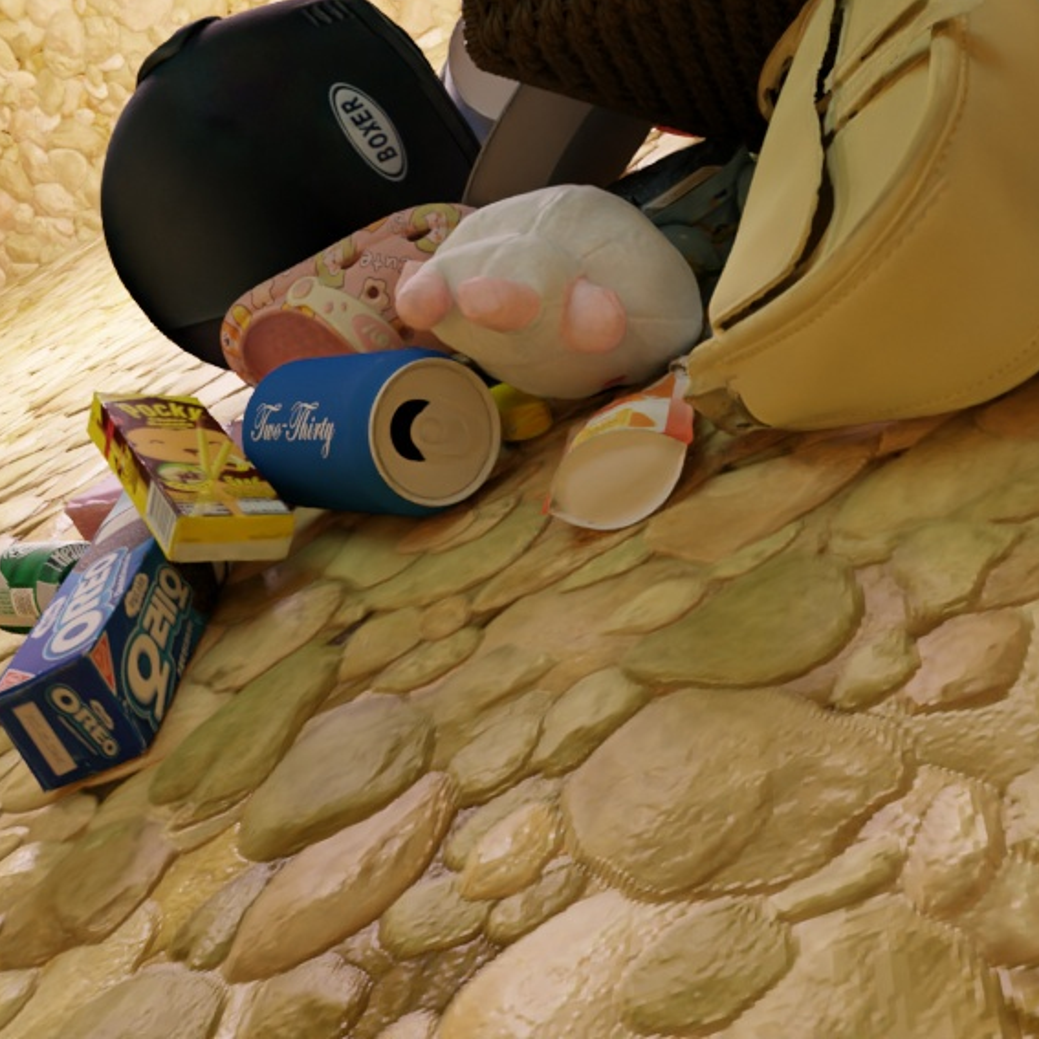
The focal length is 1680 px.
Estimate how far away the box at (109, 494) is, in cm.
102.5
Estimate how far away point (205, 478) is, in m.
0.834
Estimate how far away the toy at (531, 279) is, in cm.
77.5
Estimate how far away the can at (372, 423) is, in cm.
83.2
